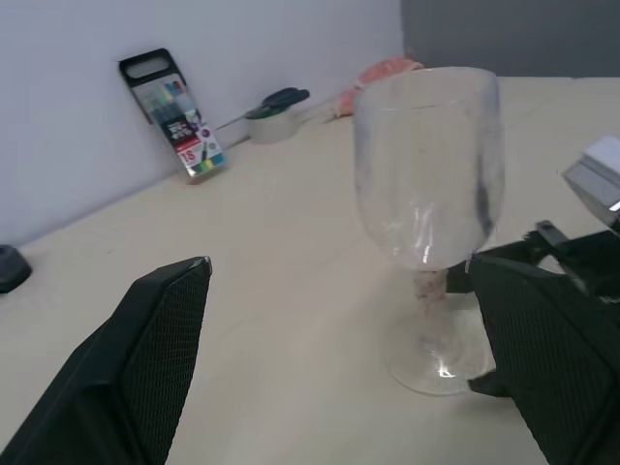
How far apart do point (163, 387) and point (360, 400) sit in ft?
0.634

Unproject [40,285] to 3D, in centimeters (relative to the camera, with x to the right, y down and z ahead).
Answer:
(-31.9, 6.2, 44.2)

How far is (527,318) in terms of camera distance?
78mm

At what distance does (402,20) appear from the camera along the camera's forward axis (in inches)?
34.31

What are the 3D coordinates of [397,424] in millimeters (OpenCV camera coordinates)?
(50, 112, 221)

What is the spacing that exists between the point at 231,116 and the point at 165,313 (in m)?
0.672

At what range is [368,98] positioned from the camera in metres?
0.166

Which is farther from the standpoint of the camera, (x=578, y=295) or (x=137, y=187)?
(x=137, y=187)

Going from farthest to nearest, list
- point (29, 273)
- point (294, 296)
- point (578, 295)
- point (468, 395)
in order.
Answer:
point (29, 273) → point (294, 296) → point (468, 395) → point (578, 295)

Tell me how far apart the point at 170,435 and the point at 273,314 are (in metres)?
0.248

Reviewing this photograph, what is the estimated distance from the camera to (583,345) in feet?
0.204

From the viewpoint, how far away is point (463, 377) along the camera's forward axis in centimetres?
23.5

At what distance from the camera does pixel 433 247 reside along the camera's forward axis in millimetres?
168

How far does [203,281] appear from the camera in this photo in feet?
0.319

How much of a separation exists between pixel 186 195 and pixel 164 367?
1.713ft

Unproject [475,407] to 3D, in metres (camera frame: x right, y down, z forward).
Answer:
(0.093, 0.100, 0.218)

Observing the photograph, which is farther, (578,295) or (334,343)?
(334,343)

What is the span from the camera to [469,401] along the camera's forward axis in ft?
0.728

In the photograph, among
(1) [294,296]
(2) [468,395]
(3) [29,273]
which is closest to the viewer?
(2) [468,395]

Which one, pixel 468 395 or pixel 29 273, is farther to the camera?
pixel 29 273

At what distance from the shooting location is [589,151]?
16.6cm

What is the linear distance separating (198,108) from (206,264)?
61.4cm
